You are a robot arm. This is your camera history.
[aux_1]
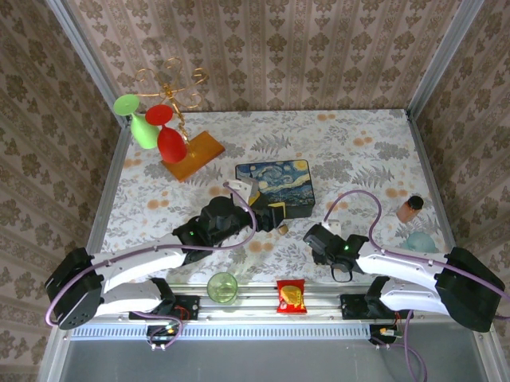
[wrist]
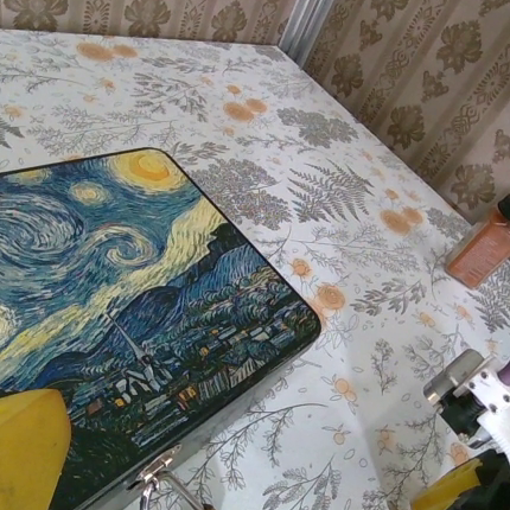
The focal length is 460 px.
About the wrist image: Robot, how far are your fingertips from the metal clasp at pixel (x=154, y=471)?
136 millimetres
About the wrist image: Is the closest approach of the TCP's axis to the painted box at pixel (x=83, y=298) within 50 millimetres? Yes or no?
No
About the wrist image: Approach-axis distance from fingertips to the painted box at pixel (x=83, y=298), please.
119 millimetres
